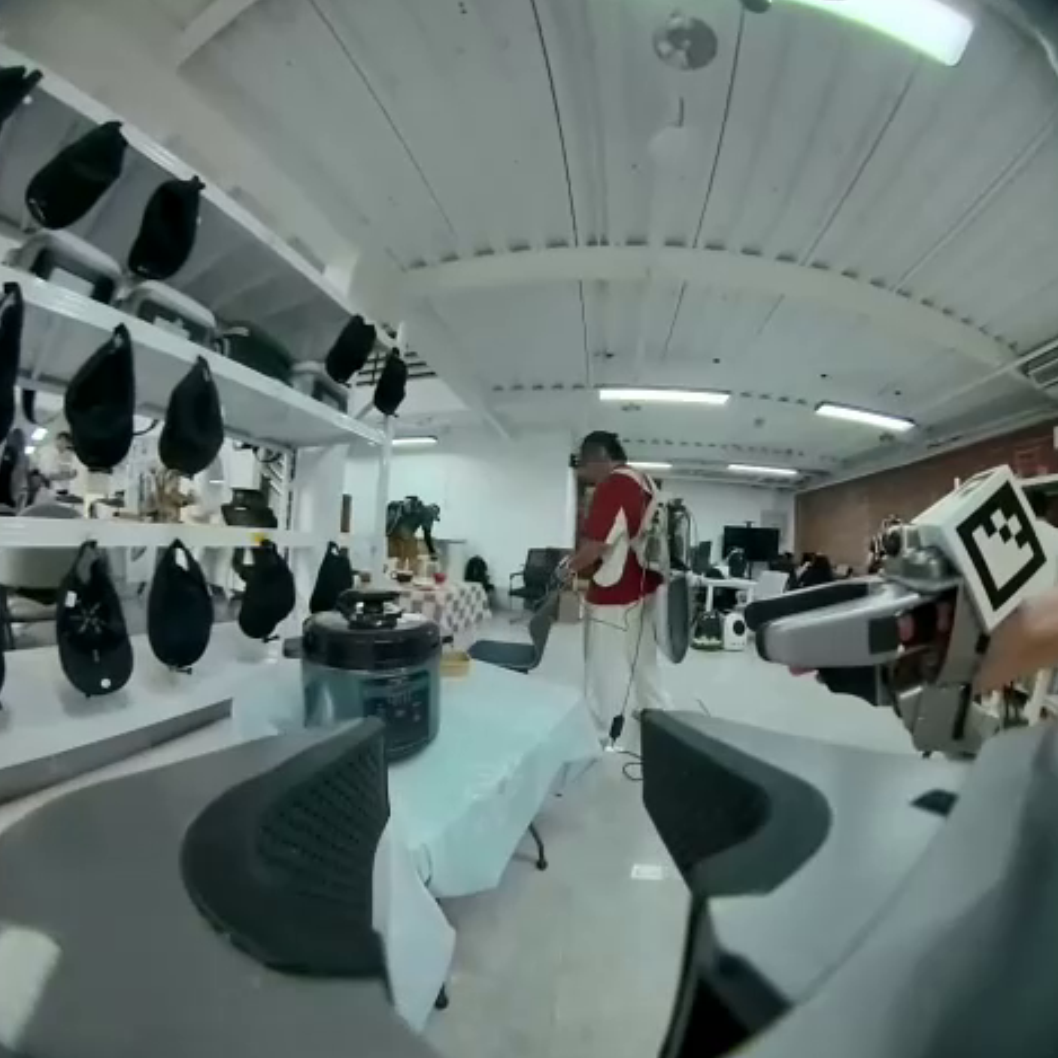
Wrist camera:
Report the longest visible dimension of the lid near (368,632). I need it in meters. Number only. 0.225
Let me know the depth of the lid near (368,632). I need it in meters. Number only. 0.514
